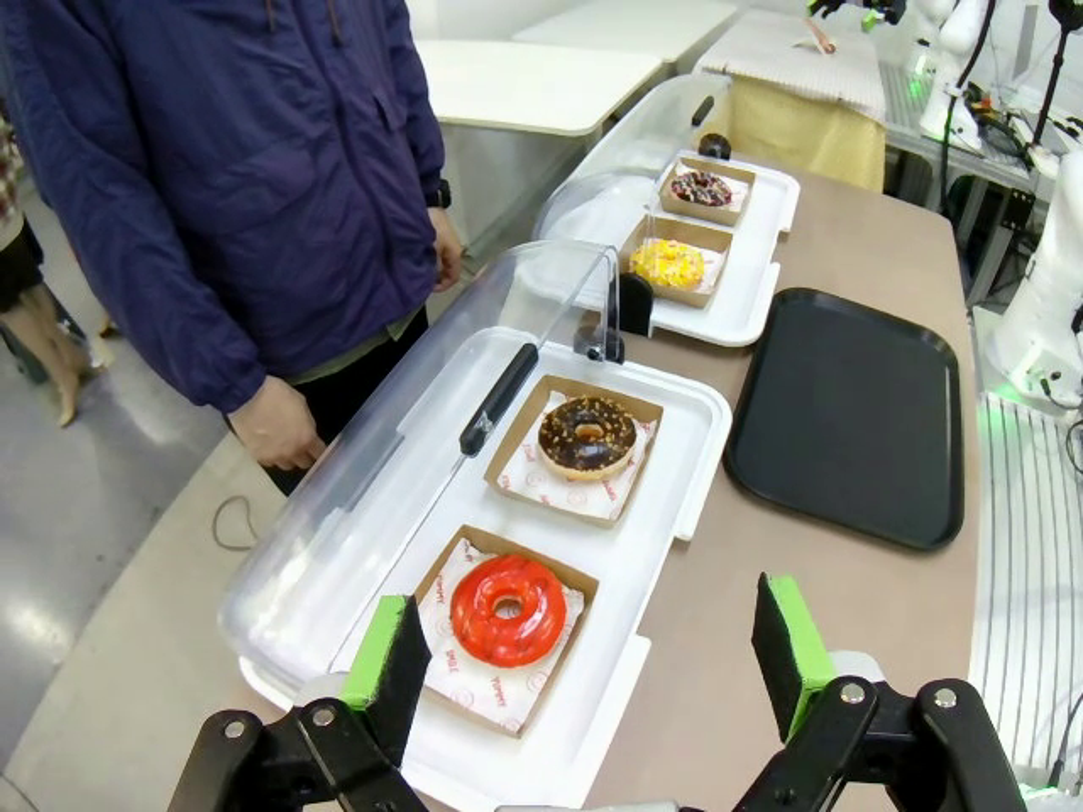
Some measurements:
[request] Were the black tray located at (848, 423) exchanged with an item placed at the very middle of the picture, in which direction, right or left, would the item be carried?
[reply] Right
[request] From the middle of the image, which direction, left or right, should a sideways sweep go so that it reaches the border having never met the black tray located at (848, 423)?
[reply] Left
